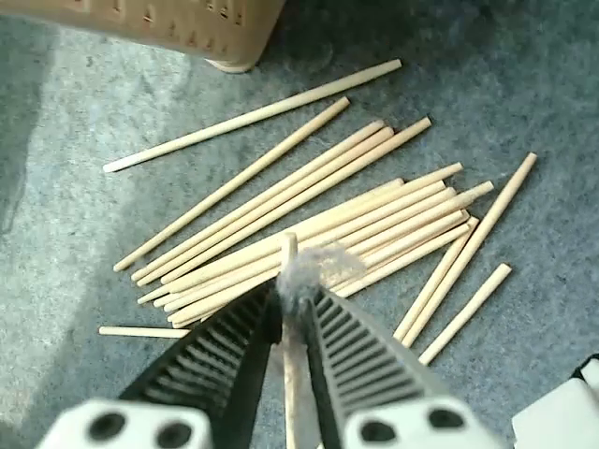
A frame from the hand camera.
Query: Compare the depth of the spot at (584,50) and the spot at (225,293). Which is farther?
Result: The spot at (225,293), I'd say.
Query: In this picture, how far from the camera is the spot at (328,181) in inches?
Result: Its depth is about 9.1 inches.
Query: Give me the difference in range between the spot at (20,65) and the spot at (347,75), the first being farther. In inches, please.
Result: Roughly 2.3 inches.
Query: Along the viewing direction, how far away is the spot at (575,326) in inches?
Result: 8.6 inches, roughly.
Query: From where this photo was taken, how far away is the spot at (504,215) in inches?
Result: I'd say 8.5 inches.
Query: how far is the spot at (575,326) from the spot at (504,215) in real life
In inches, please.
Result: They're about 2.7 inches apart.
